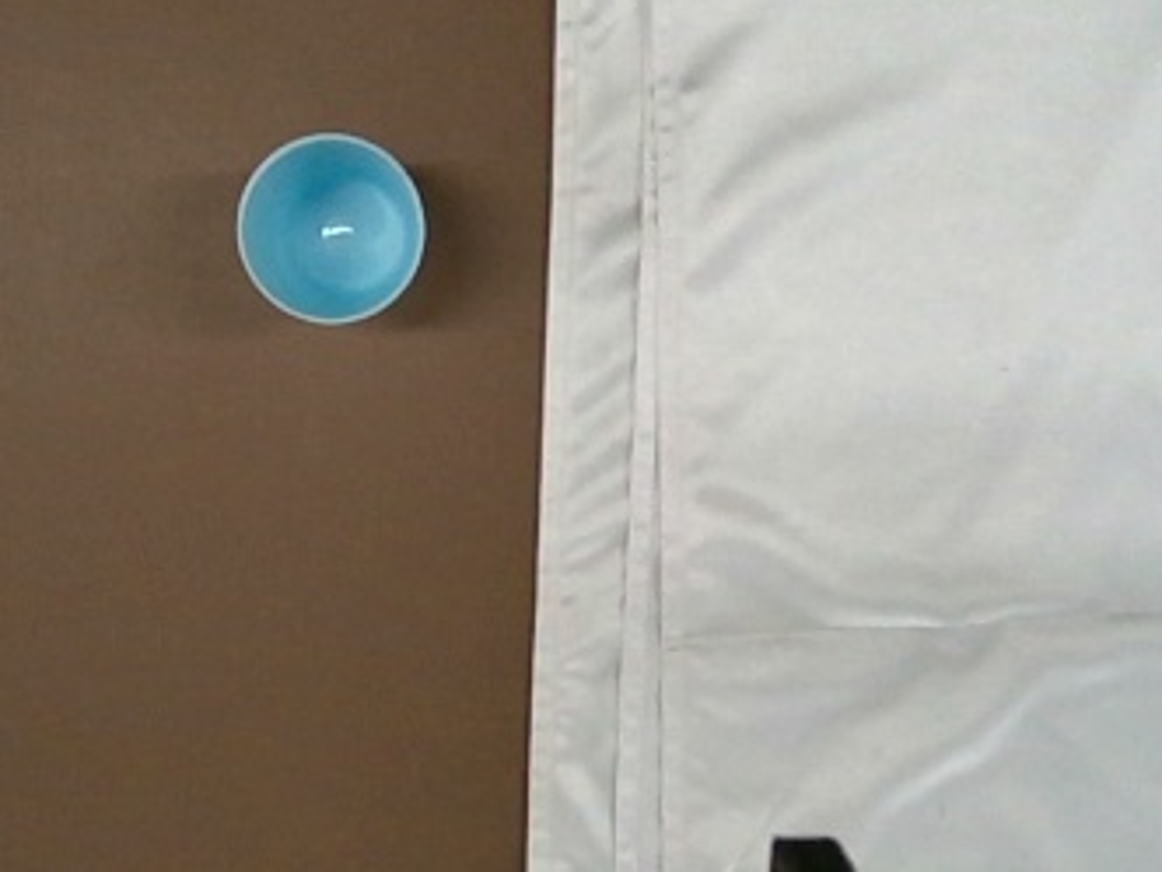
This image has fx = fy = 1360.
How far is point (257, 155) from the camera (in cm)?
63.4
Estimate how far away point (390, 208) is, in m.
0.614
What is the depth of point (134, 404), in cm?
64.2
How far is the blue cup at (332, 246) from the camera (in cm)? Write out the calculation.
Real size ≈ 8.3 cm
Edge pixels: (332, 134), (332, 323)
Size in pixels = 323 - 134 = 189 px
Depth = focal length × real size / size in pixels = 1360 × 8.3 / 189 = 59.7 cm
